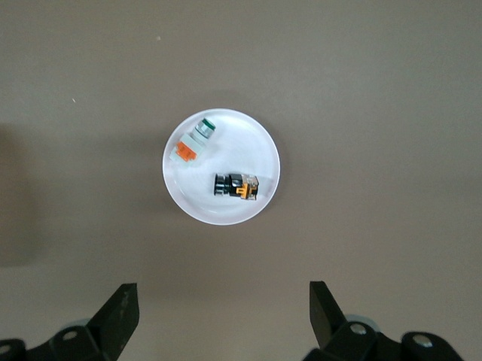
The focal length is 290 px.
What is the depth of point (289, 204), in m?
0.48
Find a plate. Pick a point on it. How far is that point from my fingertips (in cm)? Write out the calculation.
Where the fingertips would meet: at (223, 287), depth ≈ 16.4 cm
Plate: at (239, 147), depth ≈ 46.2 cm
Forward = object depth - fingertip depth = 46.2 - 16.4 = 29.8 cm
Right of the fingertips ≈ 0.6 cm
Down from the fingertips ≈ -11.5 cm
Distance = sqrt(forward^2 + right^2 + down^2) = sqrt(29.8^2 + 0.6^2 + (-11.5)^2) = 31.9 cm
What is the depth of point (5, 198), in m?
0.50
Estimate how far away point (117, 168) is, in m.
0.48
